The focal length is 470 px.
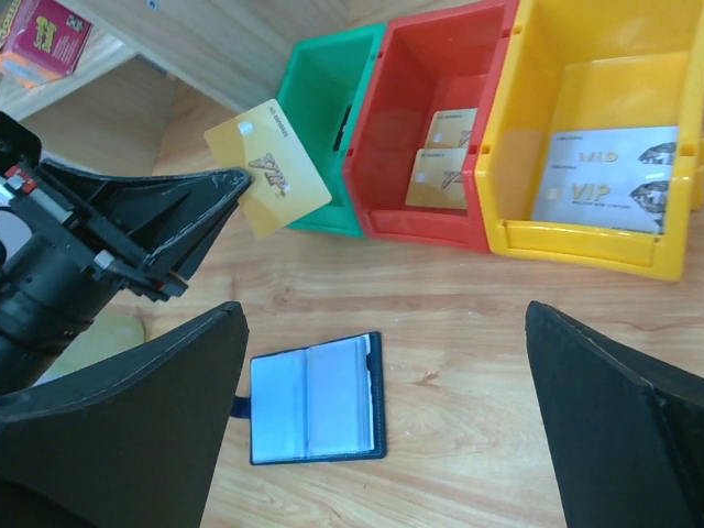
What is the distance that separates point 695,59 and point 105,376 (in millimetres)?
301

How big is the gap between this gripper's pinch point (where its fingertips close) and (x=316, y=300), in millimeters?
327

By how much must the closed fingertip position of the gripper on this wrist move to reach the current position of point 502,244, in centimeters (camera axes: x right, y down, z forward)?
(9.9, -3.0, 17.0)

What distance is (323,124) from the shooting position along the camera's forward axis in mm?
504

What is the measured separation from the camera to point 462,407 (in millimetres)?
345

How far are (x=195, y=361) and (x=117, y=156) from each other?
2.406 ft

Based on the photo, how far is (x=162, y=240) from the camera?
0.969ft

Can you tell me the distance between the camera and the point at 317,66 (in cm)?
48.3

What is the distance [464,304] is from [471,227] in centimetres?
7.0

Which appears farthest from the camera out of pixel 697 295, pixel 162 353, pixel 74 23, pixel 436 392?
pixel 74 23

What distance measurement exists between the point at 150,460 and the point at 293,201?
225mm

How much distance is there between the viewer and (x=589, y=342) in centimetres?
10.2

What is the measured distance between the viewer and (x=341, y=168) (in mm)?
385

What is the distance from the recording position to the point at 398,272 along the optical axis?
1.370 feet

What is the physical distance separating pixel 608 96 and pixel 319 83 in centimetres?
28.0

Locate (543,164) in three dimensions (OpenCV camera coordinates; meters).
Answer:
(0.145, -0.075, 0.347)

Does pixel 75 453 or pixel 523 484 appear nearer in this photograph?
pixel 75 453

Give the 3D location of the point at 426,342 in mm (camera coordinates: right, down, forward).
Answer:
(61, 64, 381)

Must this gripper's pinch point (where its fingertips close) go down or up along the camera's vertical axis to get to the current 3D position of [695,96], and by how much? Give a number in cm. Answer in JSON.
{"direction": "up", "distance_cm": 10.4}

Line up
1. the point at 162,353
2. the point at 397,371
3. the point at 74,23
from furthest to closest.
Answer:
the point at 74,23
the point at 397,371
the point at 162,353

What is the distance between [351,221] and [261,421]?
0.687ft

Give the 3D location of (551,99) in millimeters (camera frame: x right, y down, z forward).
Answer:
(152, -125, 347)

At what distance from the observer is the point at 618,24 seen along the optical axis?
0.301 m

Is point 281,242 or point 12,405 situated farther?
point 281,242

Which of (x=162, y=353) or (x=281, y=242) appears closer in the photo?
(x=162, y=353)

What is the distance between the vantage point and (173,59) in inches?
15.92

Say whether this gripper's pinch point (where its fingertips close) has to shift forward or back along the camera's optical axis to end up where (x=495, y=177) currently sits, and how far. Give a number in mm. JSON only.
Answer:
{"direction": "forward", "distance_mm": 154}
